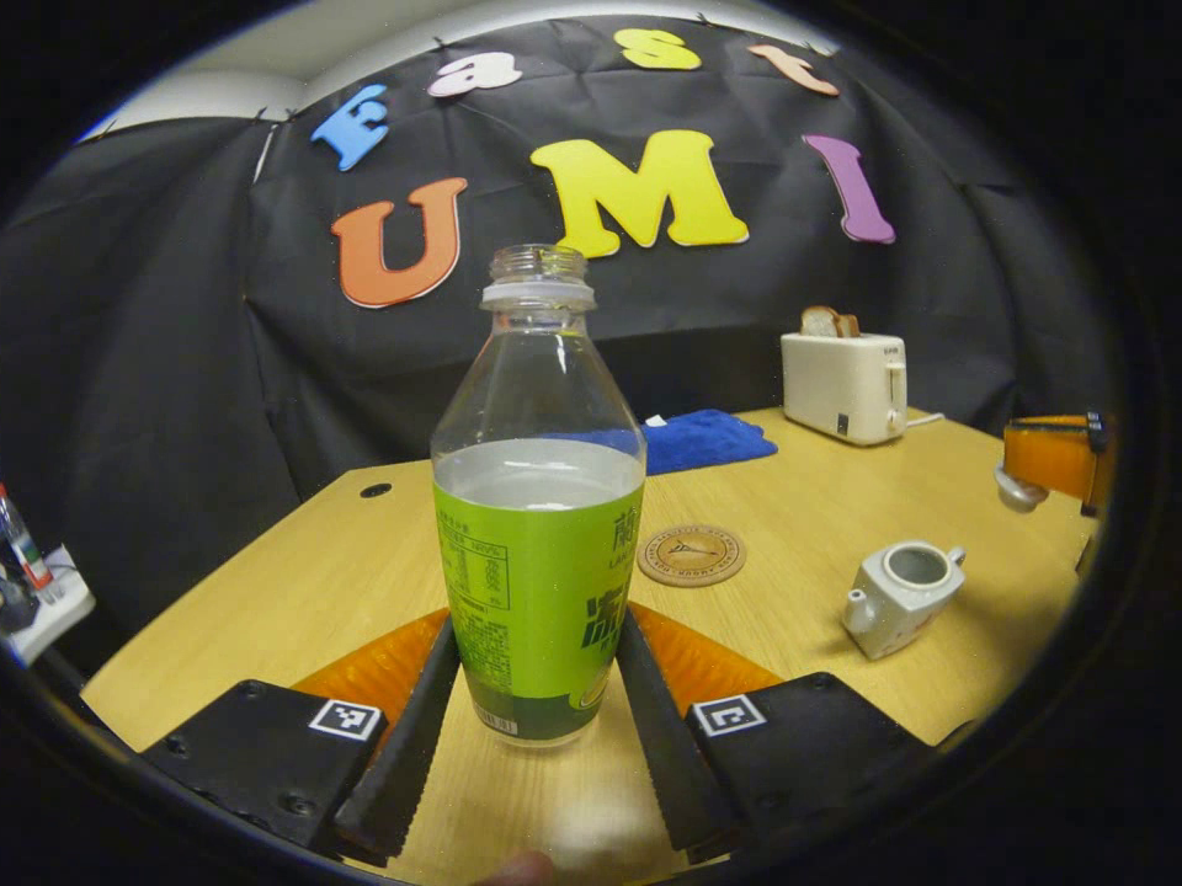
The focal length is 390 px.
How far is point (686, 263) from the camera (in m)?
0.536
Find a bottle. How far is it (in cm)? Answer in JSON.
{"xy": [536, 444], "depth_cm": 9.1}
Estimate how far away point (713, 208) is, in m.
0.493
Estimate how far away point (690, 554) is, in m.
0.271
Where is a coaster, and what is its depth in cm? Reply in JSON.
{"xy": [695, 555], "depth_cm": 26.8}
